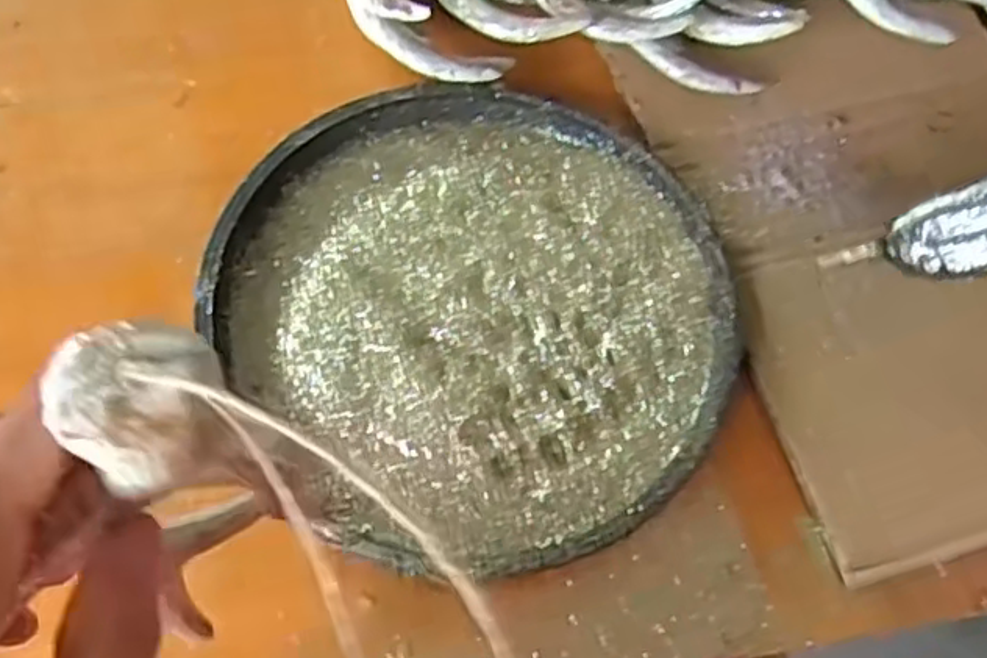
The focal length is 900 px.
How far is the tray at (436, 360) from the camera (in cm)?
40.3
